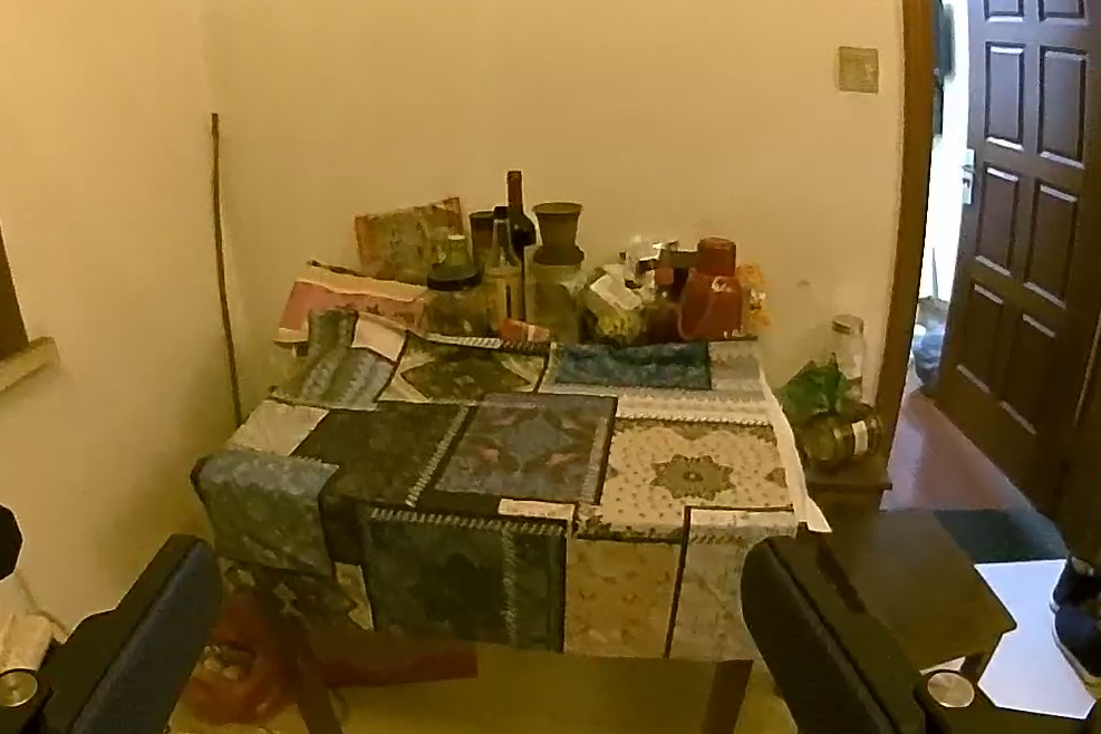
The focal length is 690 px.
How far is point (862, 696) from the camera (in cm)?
7.5
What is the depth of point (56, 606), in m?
1.039
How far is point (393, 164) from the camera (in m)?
1.398
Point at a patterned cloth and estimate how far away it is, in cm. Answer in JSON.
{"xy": [529, 446], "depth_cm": 87.1}
